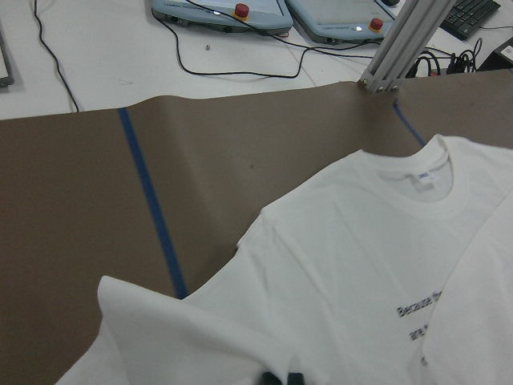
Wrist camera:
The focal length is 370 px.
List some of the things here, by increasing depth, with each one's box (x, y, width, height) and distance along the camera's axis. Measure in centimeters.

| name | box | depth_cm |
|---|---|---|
| aluminum profile post | [360, 0, 96, 92] | 49.8 |
| black power adapter | [478, 38, 35, 33] | 92.6 |

